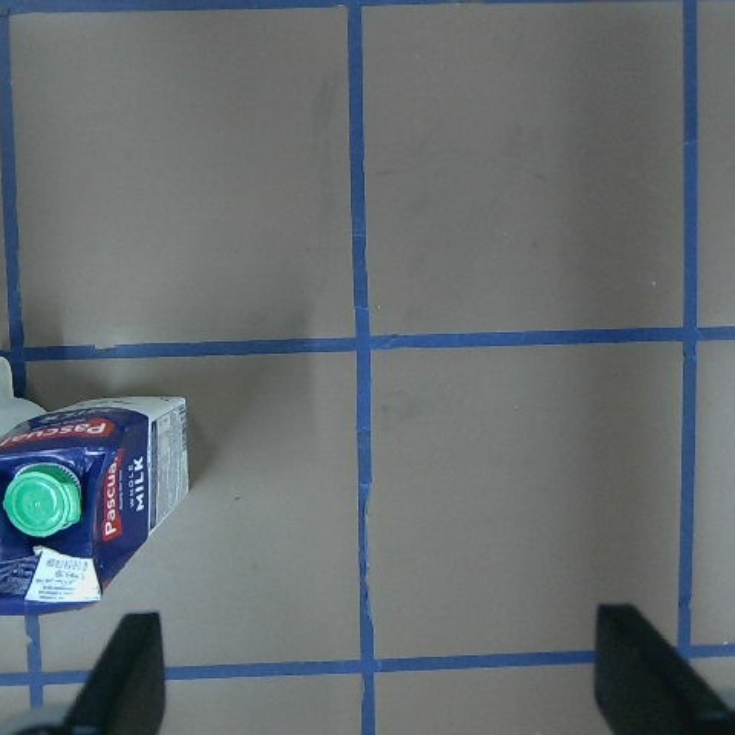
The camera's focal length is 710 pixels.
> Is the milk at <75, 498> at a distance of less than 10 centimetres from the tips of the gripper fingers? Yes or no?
no
